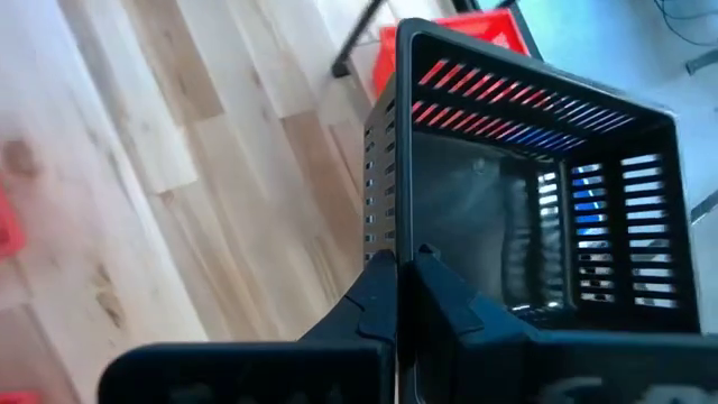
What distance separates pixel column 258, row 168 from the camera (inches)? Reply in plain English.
Looking through the camera, pixel column 258, row 168 is about 13.3 inches away.
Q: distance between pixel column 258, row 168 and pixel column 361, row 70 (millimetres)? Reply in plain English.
The vector from pixel column 258, row 168 to pixel column 361, row 70 has a length of 160 millimetres.
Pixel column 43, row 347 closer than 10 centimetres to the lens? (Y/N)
N.
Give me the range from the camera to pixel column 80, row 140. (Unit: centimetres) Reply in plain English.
From where the picture was taken, pixel column 80, row 140 is about 28.8 centimetres away.
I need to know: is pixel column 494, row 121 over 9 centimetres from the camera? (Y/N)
Y.
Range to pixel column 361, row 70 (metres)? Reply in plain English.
The camera is separated from pixel column 361, row 70 by 0.399 metres.
